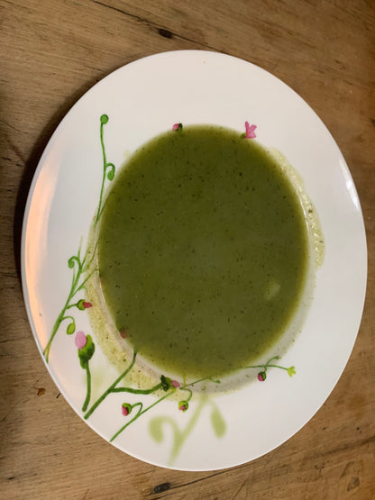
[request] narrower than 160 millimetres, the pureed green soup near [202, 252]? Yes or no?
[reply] Yes
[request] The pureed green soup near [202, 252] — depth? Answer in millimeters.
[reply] 413
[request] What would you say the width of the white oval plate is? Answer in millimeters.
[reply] 241
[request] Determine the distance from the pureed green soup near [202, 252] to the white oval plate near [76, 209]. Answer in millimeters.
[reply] 83
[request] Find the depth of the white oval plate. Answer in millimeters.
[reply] 376
